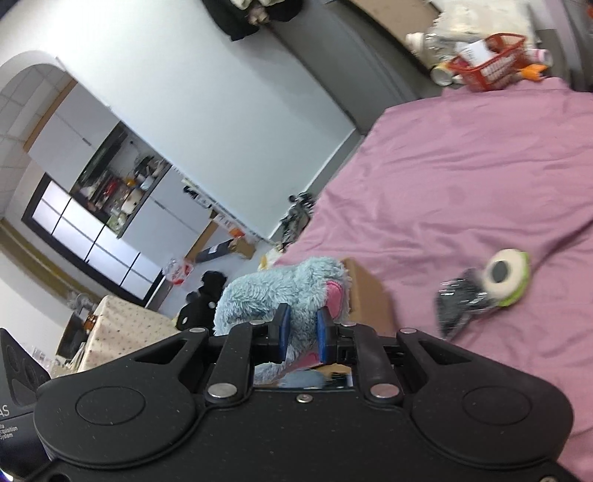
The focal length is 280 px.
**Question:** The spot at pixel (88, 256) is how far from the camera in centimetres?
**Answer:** 228.3 cm.

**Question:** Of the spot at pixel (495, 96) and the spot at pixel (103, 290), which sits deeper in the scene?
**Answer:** The spot at pixel (103, 290).

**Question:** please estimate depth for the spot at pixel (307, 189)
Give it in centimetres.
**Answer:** 156.6 cm.

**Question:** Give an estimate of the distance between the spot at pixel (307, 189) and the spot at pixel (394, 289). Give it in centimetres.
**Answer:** 127.9 cm.

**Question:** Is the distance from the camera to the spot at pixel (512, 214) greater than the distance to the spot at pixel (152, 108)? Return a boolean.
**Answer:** False

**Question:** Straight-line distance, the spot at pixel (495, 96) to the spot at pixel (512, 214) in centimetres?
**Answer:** 28.8 cm.

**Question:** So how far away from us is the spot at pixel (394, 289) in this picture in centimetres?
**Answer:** 34.8 cm.

